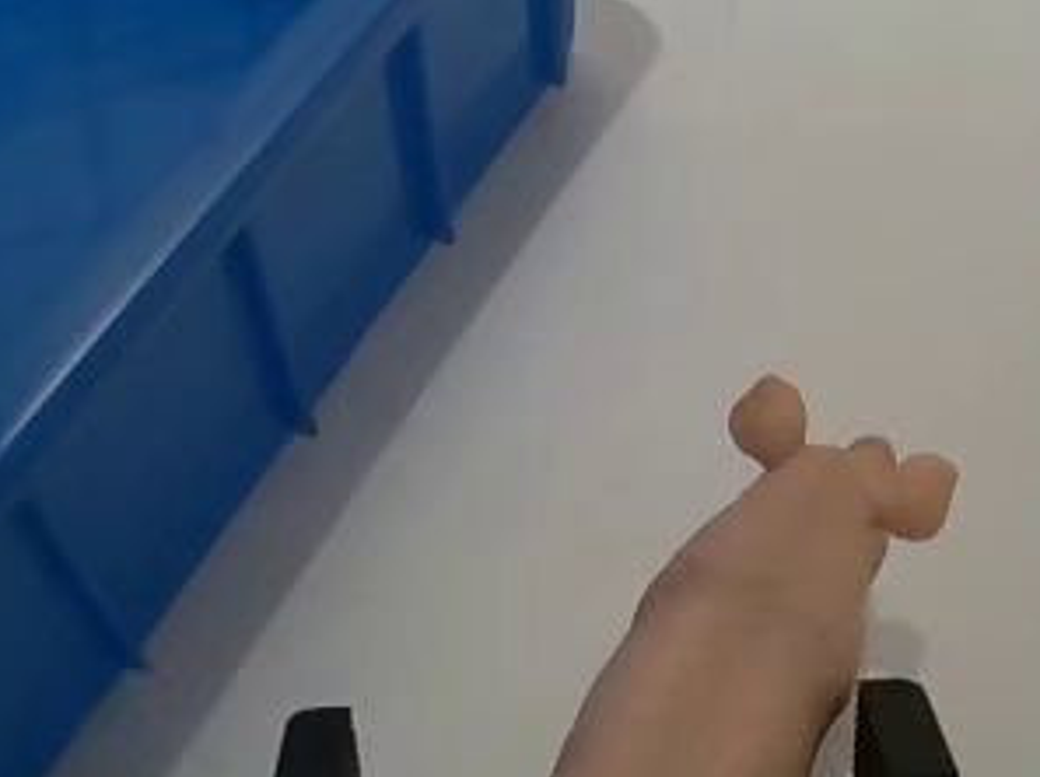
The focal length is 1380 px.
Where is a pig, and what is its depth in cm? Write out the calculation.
Location: (688, 687)
Endpoints: (598, 680), (812, 776)
Size in the image = sqrt((812 - 598)**2 + (776 - 680)**2) = 235 px
Physical size ~ 2.7 cm
Depth = focal length * physical size / size in the image = 1380 * 2.7 / 235 = 15.9 cm
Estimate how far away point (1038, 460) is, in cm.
22.8
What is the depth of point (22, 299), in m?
0.245
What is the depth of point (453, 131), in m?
0.241
